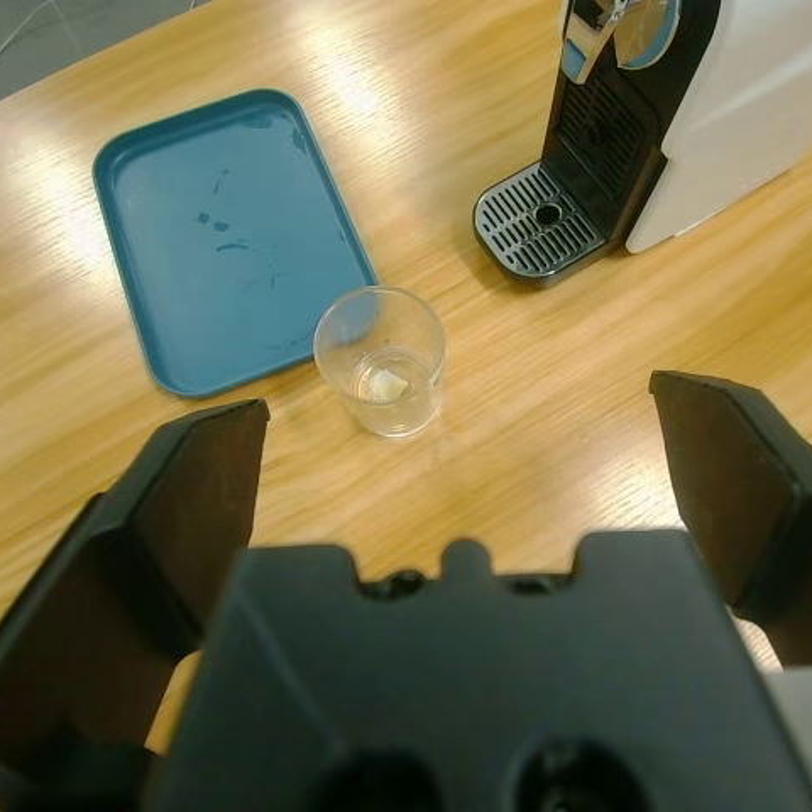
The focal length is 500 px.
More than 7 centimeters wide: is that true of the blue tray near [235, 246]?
yes
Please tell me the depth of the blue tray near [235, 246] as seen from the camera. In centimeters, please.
38.3 centimeters from the camera.
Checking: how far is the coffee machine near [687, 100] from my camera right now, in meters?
The depth is 0.245 meters.
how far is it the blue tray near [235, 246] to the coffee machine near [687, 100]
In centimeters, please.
Around 31.3 centimeters.
